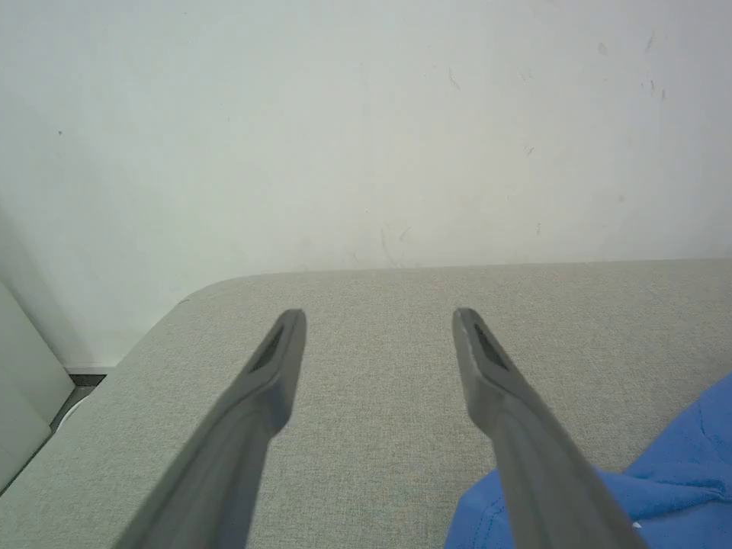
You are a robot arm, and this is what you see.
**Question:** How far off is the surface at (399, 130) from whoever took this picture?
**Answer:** From the viewpoint of this photo, the surface at (399, 130) is 56 centimeters away.

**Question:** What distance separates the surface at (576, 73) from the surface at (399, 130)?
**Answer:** The surface at (576, 73) and the surface at (399, 130) sit about 26 centimeters from each other.

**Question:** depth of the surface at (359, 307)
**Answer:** The camera depth at the surface at (359, 307) is 43 centimeters.

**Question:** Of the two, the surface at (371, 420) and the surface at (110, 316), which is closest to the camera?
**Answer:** In the comparison between the surface at (371, 420) and the surface at (110, 316), the closer to the camera is the surface at (371, 420).

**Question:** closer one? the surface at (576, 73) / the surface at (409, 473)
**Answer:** Of the surface at (576, 73) and the surface at (409, 473), nearest the camera position is the surface at (409, 473).

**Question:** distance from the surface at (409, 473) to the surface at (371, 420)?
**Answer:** Measured in 3D, the distance from the surface at (409, 473) to the surface at (371, 420) is 5 centimeters.

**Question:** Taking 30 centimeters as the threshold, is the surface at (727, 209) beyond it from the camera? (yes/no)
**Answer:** yes

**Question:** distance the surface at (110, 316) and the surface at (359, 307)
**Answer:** The surface at (110, 316) and the surface at (359, 307) are 70 centimeters apart.

